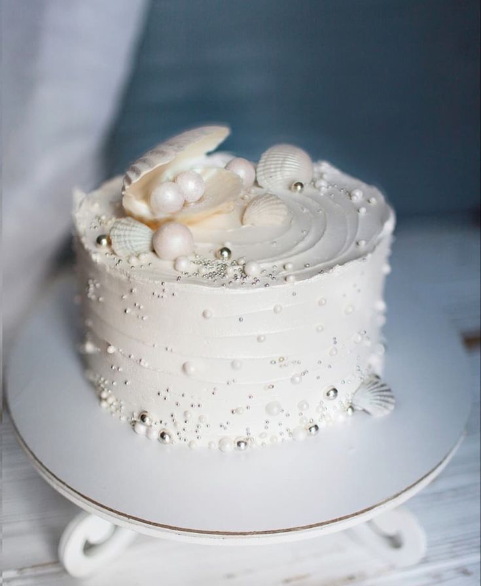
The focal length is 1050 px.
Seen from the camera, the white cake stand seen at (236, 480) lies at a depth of 55.7 cm.
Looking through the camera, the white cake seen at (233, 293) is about 53.3 cm away.
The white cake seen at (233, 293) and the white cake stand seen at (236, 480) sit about 10.1 cm from each other.
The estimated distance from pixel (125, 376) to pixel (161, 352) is 3.6 cm.
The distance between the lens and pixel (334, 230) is 58.7 cm.
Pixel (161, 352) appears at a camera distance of 55.7 cm.
